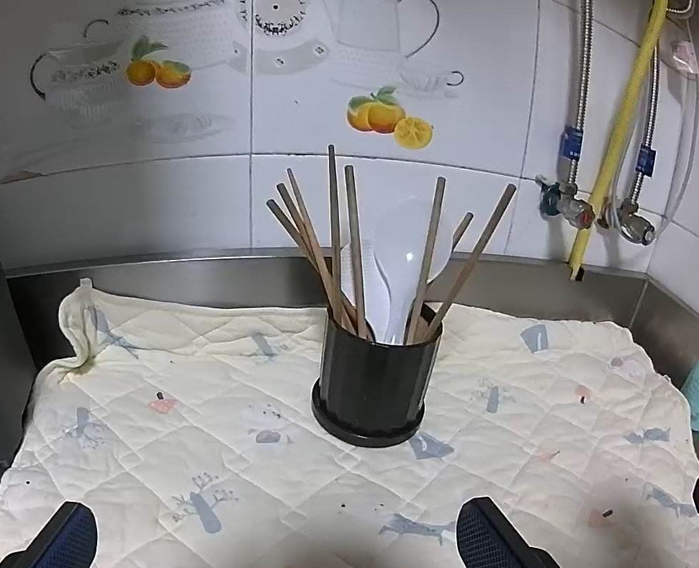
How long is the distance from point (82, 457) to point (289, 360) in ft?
0.809

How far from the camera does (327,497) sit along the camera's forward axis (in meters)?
0.327

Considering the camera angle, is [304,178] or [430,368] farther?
[304,178]

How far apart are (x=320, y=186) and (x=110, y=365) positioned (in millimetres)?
307

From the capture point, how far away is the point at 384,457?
377mm

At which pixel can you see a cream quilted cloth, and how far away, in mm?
(201, 465), 337 mm

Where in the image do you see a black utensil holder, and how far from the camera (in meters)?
[372,381], 0.361 meters

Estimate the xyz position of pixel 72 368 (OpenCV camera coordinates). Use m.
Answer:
(-0.299, 0.082, 0.408)

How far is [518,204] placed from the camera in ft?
1.799

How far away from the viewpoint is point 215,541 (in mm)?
272

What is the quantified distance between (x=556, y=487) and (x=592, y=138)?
1.452ft

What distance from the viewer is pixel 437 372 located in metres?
0.503

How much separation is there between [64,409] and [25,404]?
1.68 inches

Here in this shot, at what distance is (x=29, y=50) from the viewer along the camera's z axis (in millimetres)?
325

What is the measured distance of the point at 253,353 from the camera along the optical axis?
488 mm

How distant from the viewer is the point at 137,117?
397 millimetres

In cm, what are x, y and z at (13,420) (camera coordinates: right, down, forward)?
(-30.8, 11.4, 30.9)

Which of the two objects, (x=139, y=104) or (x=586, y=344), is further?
(x=586, y=344)

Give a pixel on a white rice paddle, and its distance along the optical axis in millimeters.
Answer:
(407, 263), 409 millimeters

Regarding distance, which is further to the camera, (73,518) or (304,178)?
(304,178)
